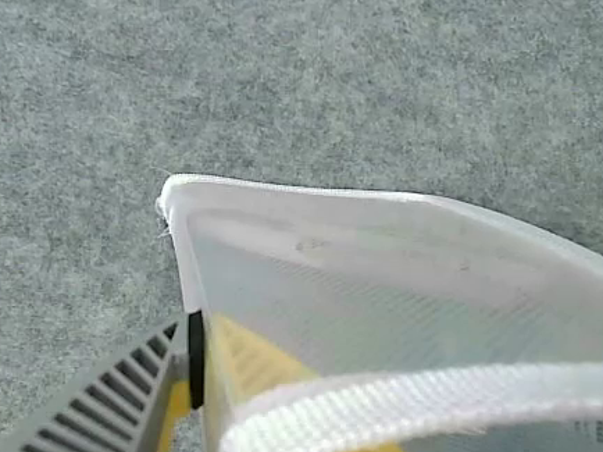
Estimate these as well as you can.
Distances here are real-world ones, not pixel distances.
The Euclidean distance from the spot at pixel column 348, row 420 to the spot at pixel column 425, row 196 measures 0.23 meters.
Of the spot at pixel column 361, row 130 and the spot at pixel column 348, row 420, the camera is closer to the spot at pixel column 348, row 420.
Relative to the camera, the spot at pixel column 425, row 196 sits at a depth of 0.31 meters.
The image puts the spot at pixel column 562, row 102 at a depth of 0.34 meters.
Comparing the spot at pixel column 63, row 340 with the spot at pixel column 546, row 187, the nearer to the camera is the spot at pixel column 63, row 340.
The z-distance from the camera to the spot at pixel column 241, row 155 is 0.30 meters.
